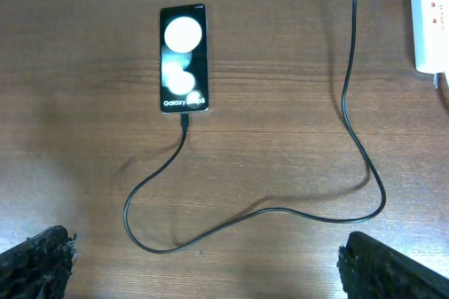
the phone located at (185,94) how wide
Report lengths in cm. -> 6.9
